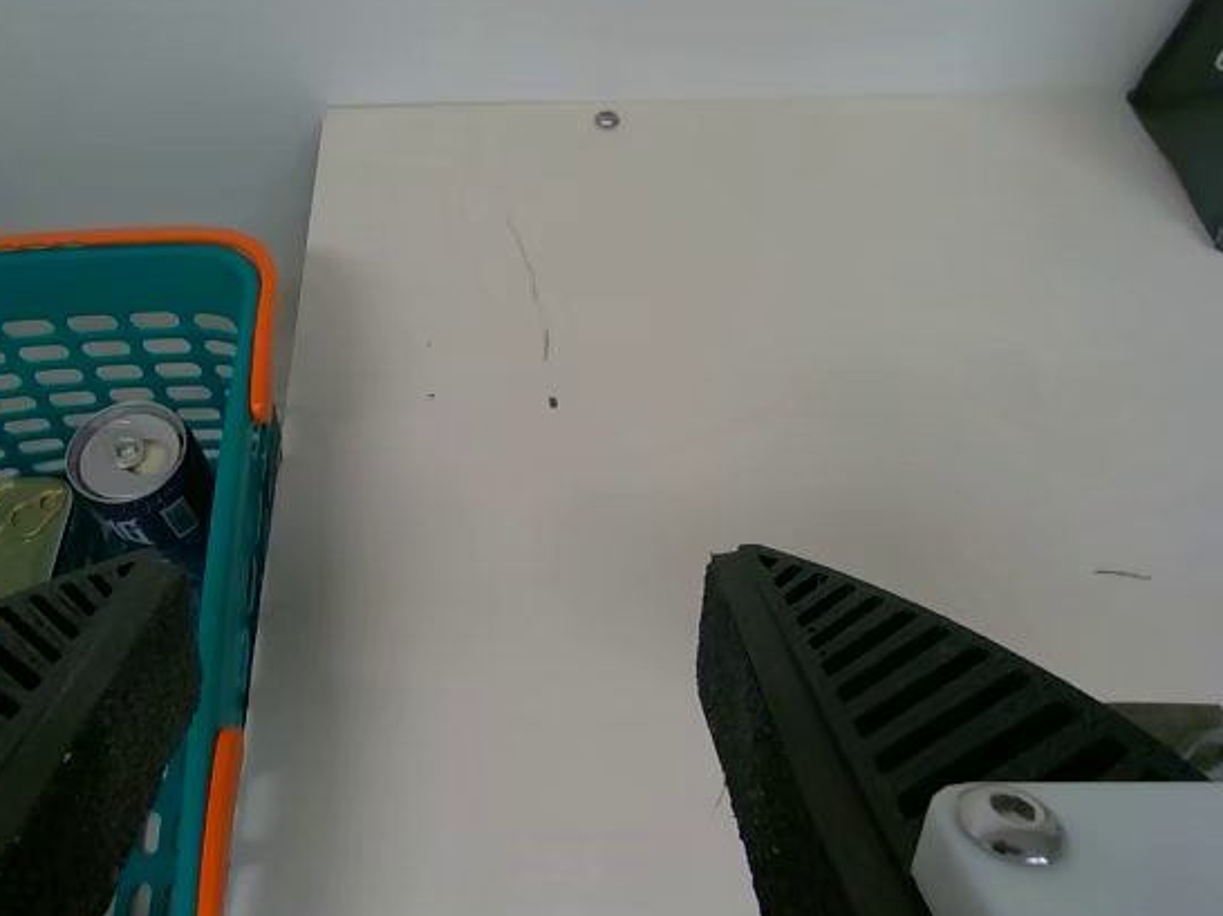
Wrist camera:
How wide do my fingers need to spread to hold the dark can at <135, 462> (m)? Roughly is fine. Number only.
0.05

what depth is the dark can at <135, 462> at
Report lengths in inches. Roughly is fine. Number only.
15

